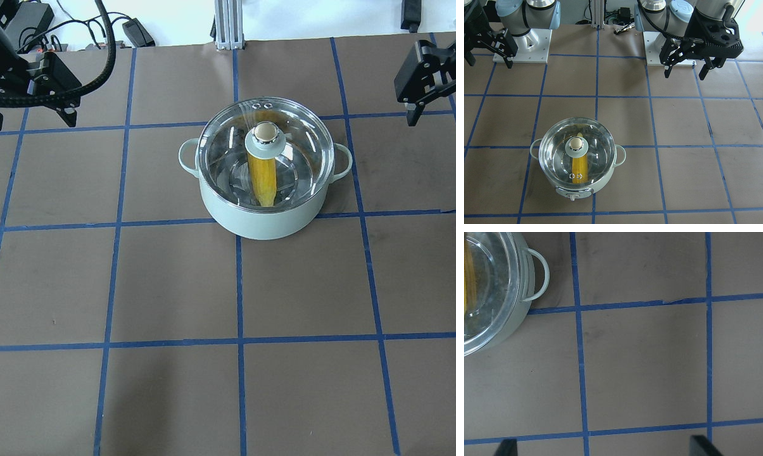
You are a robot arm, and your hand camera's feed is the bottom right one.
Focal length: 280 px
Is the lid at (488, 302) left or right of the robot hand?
left

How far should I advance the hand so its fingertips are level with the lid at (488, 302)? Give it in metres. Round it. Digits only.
0.27

